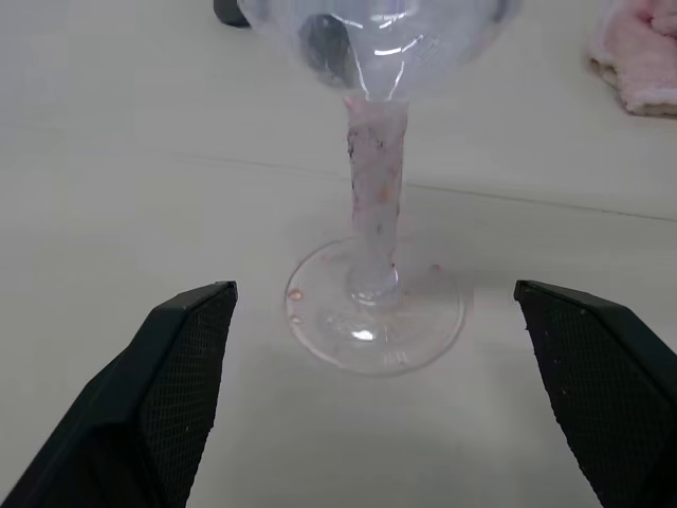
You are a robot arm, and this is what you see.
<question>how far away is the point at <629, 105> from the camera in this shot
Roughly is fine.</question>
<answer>27 centimetres</answer>
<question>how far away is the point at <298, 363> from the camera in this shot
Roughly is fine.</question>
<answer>16 centimetres</answer>
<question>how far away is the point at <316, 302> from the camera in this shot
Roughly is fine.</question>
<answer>18 centimetres</answer>
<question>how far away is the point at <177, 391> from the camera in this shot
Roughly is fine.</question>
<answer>7 centimetres</answer>
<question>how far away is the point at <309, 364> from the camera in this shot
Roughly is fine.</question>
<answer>16 centimetres</answer>
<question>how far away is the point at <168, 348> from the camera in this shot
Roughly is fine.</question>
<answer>7 centimetres</answer>
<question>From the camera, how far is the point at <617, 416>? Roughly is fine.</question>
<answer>7 centimetres</answer>
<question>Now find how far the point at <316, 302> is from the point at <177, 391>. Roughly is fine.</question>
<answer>12 centimetres</answer>
